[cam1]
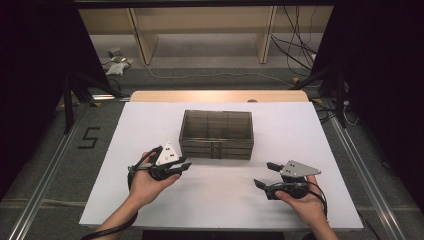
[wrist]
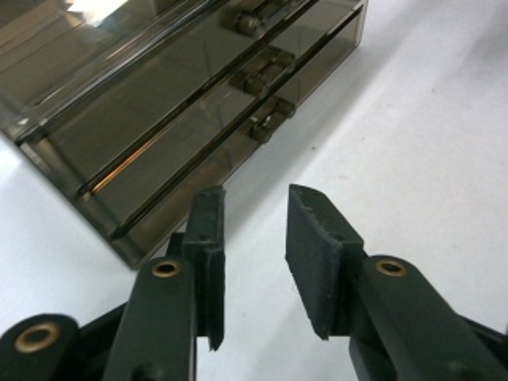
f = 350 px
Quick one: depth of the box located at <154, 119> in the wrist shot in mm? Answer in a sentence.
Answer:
From where the picture was taken, the box located at <154, 119> in the wrist shot is about 141mm away.
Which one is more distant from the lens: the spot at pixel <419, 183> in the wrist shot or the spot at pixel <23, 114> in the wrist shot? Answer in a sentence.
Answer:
Comparing the spot at pixel <23, 114> in the wrist shot and the spot at pixel <419, 183> in the wrist shot, the more distant object is the spot at pixel <419, 183> in the wrist shot.
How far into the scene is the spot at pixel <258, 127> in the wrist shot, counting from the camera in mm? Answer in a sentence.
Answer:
From the lens, the spot at pixel <258, 127> in the wrist shot is about 206mm away.
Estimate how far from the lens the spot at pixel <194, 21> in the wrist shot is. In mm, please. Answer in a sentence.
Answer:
Judging by eye, the spot at pixel <194, 21> in the wrist shot is 132mm from the camera.
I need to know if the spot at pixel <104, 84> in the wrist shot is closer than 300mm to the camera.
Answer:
Yep.
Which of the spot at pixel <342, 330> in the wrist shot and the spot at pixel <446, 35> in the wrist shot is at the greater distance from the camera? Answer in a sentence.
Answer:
Of the spot at pixel <342, 330> in the wrist shot and the spot at pixel <446, 35> in the wrist shot, the one sitting further away is the spot at pixel <446, 35> in the wrist shot.
